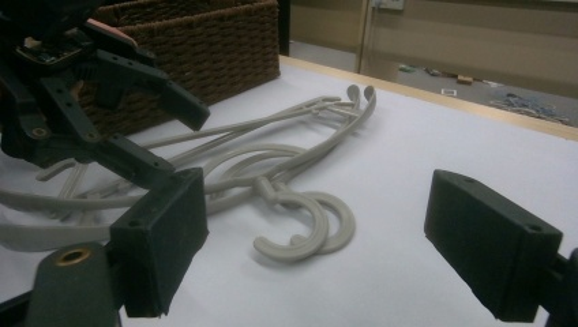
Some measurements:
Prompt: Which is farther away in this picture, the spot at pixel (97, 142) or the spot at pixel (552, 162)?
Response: The spot at pixel (552, 162)

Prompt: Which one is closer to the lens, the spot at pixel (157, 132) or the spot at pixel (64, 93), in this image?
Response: The spot at pixel (64, 93)

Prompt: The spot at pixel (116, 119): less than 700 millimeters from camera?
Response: Yes

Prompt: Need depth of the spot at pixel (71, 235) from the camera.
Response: About 230 millimeters

